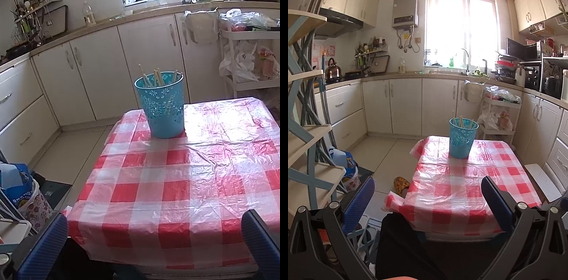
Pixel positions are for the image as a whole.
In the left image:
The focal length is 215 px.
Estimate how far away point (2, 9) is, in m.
1.33
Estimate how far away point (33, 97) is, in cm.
139.5
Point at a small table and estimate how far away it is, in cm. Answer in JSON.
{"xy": [188, 179], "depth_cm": 44.9}
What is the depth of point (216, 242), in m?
0.34
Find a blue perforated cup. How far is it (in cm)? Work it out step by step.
Position in the image: (160, 107)
Edge pixels: (144, 110), (183, 100)
Size in the image = √((183 − 144)² + (110 − 100)²) = 40 px
Real size ≈ 10.7 cm
Depth = focal length × real size / size in the image = 215 × 10.7 / 40 = 57.5 cm
